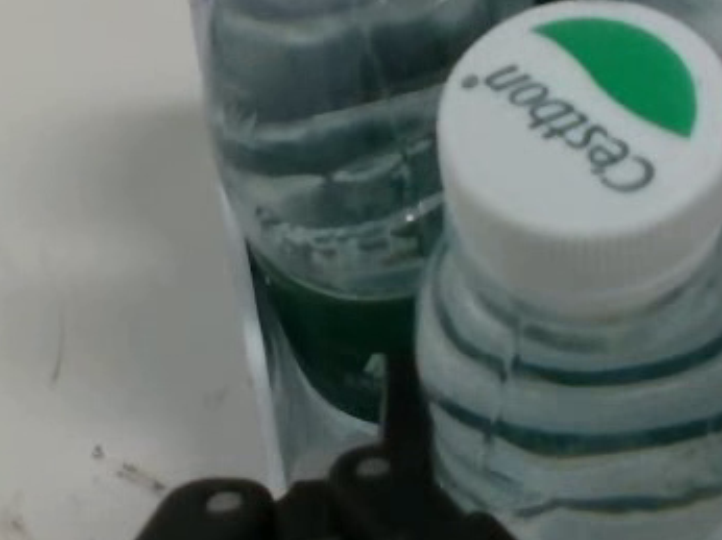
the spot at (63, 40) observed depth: 16.4 in
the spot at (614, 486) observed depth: 6.4 in
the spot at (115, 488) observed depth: 13.2 in
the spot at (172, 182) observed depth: 15.1 in
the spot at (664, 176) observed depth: 5.4 in
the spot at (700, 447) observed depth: 6.2 in
